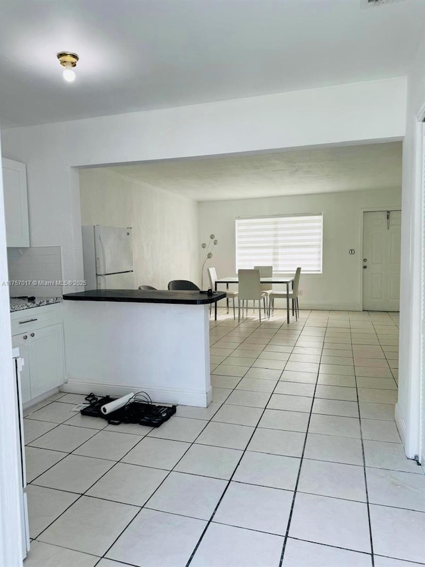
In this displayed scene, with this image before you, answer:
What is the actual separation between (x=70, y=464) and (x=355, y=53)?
286cm

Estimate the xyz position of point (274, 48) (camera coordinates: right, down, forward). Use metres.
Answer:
(0.34, -1.29, 2.12)

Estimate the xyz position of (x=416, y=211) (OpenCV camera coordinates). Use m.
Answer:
(1.15, -0.41, 2.19)

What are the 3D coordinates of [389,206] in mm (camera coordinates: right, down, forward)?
(3345, -1456, 7332)

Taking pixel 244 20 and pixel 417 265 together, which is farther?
pixel 417 265

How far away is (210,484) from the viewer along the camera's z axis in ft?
6.70

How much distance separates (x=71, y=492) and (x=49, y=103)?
102 inches

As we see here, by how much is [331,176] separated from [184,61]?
13.9 feet

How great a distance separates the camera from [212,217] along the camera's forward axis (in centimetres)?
845

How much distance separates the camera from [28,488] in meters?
2.03

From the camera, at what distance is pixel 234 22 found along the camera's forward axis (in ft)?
6.11

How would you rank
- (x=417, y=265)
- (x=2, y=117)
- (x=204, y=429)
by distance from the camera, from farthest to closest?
(x=2, y=117), (x=204, y=429), (x=417, y=265)

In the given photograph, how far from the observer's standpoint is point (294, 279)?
6.90 metres

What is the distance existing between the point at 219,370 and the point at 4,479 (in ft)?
9.52

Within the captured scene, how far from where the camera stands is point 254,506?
73.5 inches

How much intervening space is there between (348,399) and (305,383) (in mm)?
473

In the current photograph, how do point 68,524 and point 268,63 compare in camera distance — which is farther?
point 268,63

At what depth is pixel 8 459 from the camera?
47.8 inches

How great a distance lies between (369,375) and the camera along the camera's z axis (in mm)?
3768

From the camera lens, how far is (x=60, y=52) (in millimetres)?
2119

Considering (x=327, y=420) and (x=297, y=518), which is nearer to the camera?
(x=297, y=518)

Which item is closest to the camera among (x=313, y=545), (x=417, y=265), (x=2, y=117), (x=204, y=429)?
(x=313, y=545)

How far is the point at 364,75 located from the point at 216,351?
129 inches
